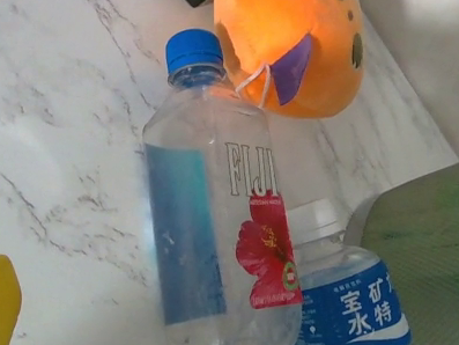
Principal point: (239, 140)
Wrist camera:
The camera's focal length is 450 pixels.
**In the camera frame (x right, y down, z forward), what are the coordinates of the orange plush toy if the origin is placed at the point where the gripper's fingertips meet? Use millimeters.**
(24, -102, 149)

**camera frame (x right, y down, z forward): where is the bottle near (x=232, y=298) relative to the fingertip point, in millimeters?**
(-4, 34, 88)

